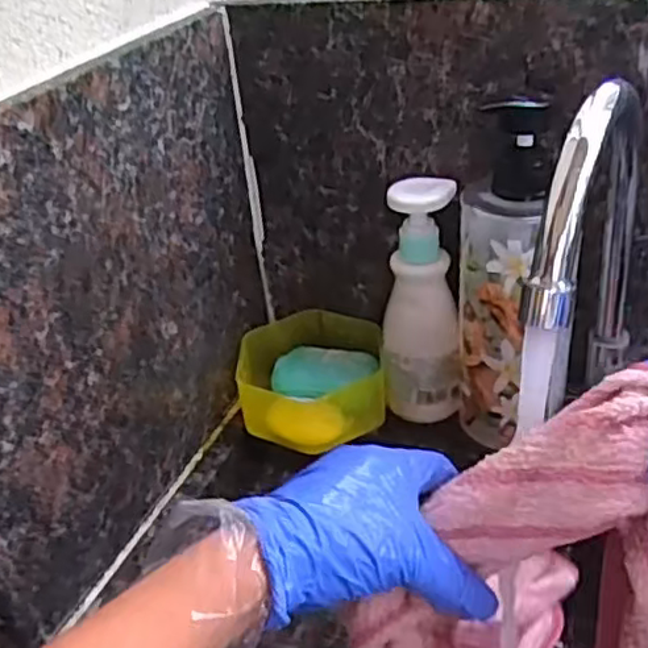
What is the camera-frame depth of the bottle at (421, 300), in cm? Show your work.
Edges: (418, 177), (422, 423)
Actual size across the line of sight: about 17.6 cm
Size in pixels = sqrt((422 - 418)^2 + (423 - 177)^2) = 246 px
Focal length: about 790 px
Depth = focal length * actual size / size in pixels = 790 * 17.6 / 246 = 56.5 cm
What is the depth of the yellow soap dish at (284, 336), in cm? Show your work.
Edges: (234, 381), (384, 381)
Actual size across the line of sight: about 11.9 cm
Size in pixels = 384 - 234 = 150 px
Depth = focal length * actual size / size in pixels = 790 * 11.9 / 150 = 62.7 cm
